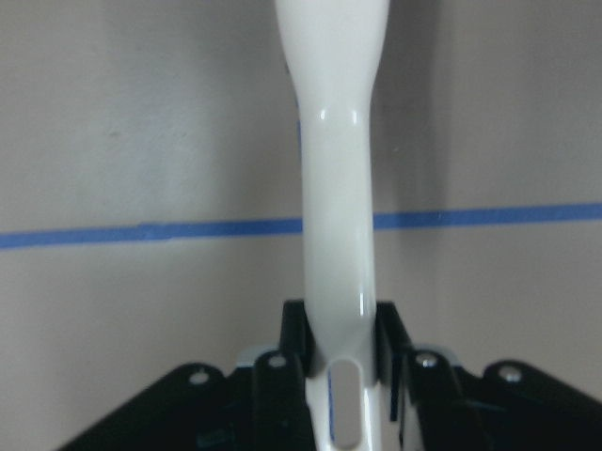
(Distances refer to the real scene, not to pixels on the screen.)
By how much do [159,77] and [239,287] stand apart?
0.125 meters

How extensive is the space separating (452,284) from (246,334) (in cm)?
12.8

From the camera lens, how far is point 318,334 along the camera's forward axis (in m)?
0.135

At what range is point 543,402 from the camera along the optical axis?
9.6 cm

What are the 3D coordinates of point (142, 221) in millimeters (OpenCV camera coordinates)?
(-96, -2, 255)

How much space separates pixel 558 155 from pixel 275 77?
0.515ft

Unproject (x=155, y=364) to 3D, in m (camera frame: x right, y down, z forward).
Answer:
(-0.097, 0.089, 0.280)

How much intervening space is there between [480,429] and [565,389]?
34 mm

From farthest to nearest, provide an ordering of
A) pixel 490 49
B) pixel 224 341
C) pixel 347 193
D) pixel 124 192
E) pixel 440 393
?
1. pixel 224 341
2. pixel 124 192
3. pixel 490 49
4. pixel 347 193
5. pixel 440 393

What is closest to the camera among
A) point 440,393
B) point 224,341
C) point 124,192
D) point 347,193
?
point 440,393

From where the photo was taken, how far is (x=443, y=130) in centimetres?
23.5

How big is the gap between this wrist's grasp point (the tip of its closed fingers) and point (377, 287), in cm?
10.3

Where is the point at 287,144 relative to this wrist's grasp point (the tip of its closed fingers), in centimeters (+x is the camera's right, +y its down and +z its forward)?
(-2.3, -8.2, 8.1)

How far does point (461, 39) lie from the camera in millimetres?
223

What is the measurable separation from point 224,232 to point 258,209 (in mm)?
24

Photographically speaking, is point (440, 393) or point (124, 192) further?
point (124, 192)

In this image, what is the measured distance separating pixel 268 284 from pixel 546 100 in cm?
18.2

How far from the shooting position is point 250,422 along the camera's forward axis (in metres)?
0.085

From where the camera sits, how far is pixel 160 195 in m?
0.251

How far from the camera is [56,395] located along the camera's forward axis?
0.290 metres

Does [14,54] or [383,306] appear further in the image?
[14,54]

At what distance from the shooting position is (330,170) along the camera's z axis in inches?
5.32

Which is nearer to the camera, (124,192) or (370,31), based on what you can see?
(370,31)

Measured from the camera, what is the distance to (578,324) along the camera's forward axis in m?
0.261

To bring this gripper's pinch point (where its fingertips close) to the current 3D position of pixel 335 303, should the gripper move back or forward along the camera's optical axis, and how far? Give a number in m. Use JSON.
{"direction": "back", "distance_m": 0.026}

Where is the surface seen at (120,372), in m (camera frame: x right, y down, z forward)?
(-0.121, 0.095, 0.283)

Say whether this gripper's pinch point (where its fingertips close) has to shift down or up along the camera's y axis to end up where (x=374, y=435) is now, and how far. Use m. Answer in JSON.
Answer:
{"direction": "down", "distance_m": 0.023}
